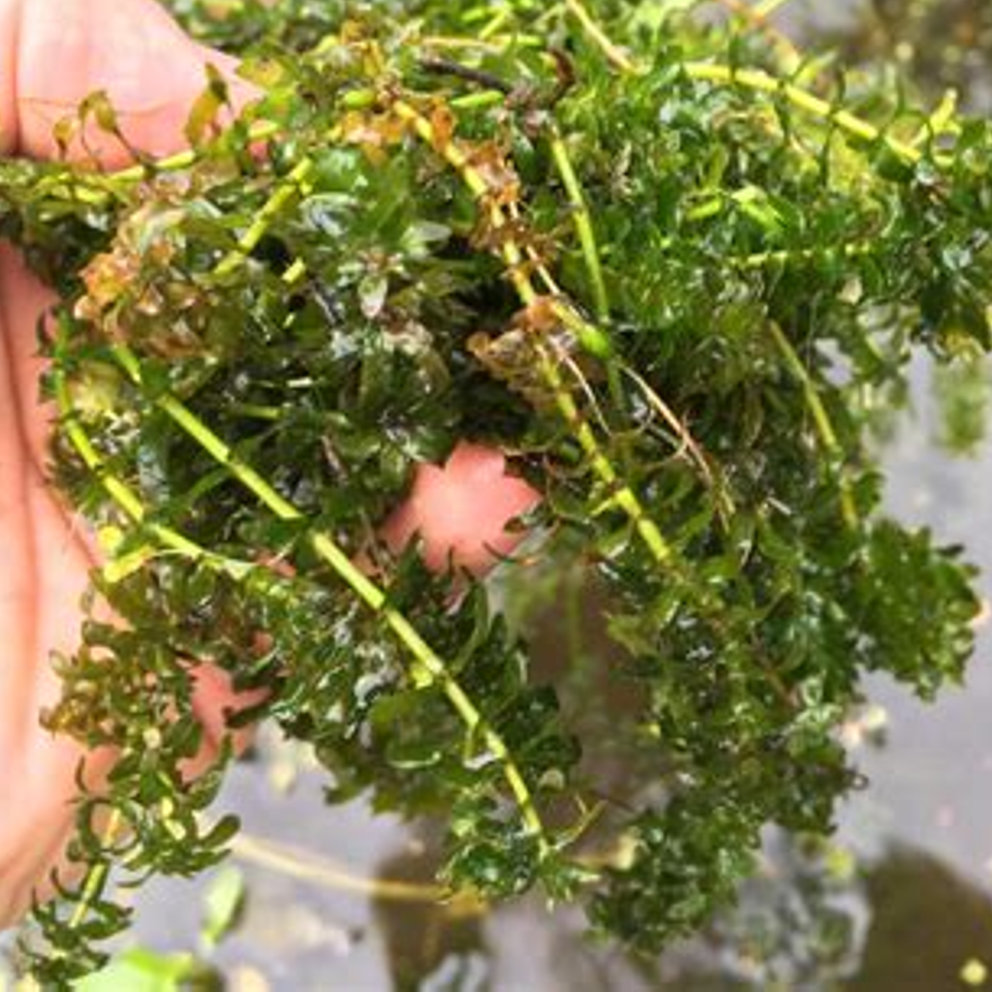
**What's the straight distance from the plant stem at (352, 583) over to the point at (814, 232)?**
Roughly 7.2 cm in a straight line.

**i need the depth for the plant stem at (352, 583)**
Close to 30.1 cm.

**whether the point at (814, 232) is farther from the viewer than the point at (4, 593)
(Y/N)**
N

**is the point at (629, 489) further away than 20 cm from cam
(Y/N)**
Y

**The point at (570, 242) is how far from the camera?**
About 29.4 cm from the camera.

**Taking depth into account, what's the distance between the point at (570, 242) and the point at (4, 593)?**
Roughly 12.7 cm in a straight line.

